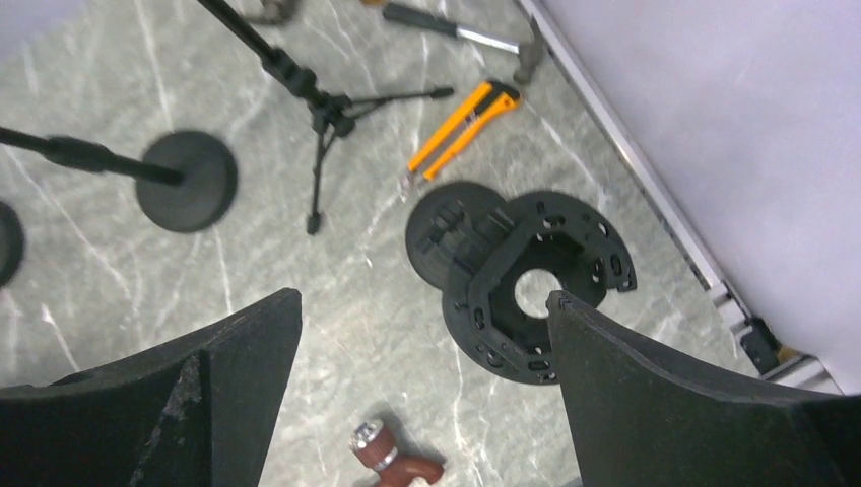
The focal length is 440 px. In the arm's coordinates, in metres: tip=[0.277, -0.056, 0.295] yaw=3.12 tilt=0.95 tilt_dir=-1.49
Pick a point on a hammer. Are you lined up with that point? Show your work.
Hammer: at (524, 51)
Going straight down, the gripper lands at: (451, 287)
Error right in the picture ≈ 0.051 m
Error up in the picture ≈ 0.222 m
Picture right, in the arm's axes = (cos(yaw), sin(yaw)) = (cos(3.12), sin(3.12)) = (-1.000, 0.022)
Picture up, in the arm's axes = (-sin(yaw), cos(yaw)) = (-0.022, -1.000)
Move = error right × picture right + error up × picture up = 0.051 × (-1.000, 0.022) + 0.222 × (-0.022, -1.000) = (-0.056, -0.221) m
New position = tip + move = (0.277, -0.056) + (-0.056, -0.221) = (0.221, -0.277) m
Length of the move = √((-0.056)² + (-0.221)²) = 0.228 m
Lined up (within 0.02 m)? 0.228 ≥ 0.02, so no
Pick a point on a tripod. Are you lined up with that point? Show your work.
Tripod: at (336, 111)
Going straight down, the gripper lands at: (451, 287)
Error right in the picture ≈ -0.115 m
Error up in the picture ≈ 0.151 m
Picture right, in the arm's axes = (cos(yaw), sin(yaw)) = (cos(3.12), sin(3.12)) = (-1.000, 0.022)
Picture up, in the arm's axes = (-sin(yaw), cos(yaw)) = (-0.022, -1.000)
Move = error right × picture right + error up × picture up = -0.115 × (-1.000, 0.022) + 0.151 × (-0.022, -1.000) = (0.112, -0.154) m
New position = tip + move = (0.277, -0.056) + (0.112, -0.154) = (0.389, -0.210) m
Length of the move = √(0.112² + (-0.154)²) = 0.190 m
Lined up (within 0.02 m)? 0.190 ≥ 0.02, so no
